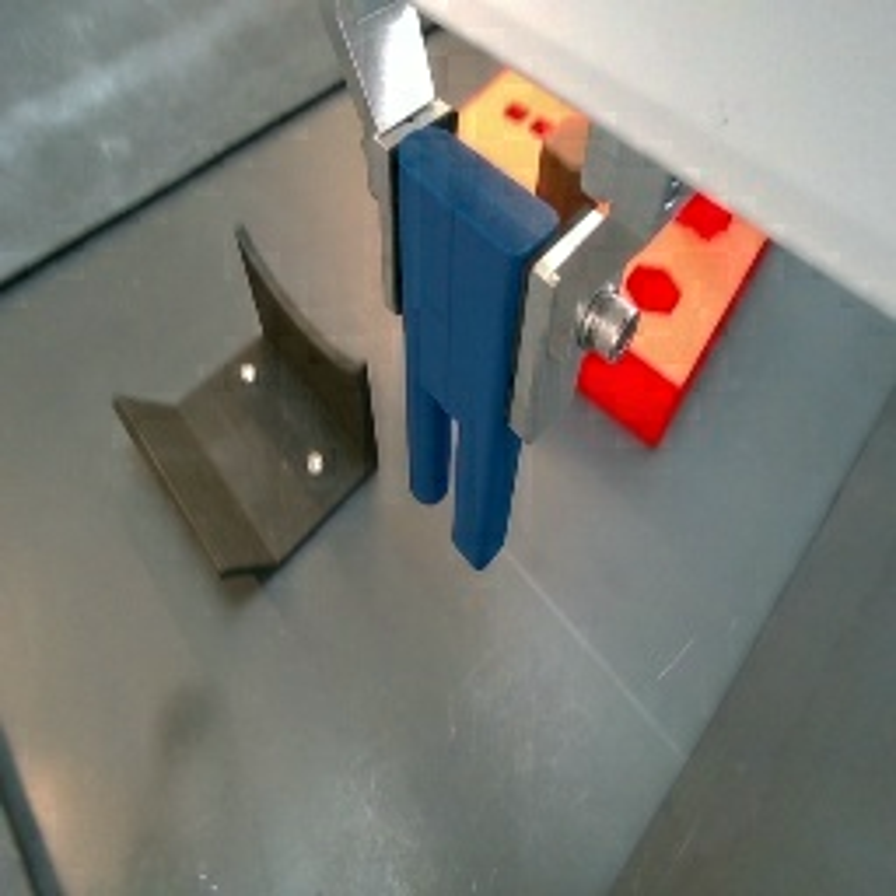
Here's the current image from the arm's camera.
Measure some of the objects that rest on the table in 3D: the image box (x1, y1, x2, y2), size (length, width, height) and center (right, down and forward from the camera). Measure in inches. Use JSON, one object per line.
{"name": "dark metal bracket", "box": [116, 228, 378, 578], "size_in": [4.7, 4.1, 2.4], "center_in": [-4.7, -0.4, 12.7]}

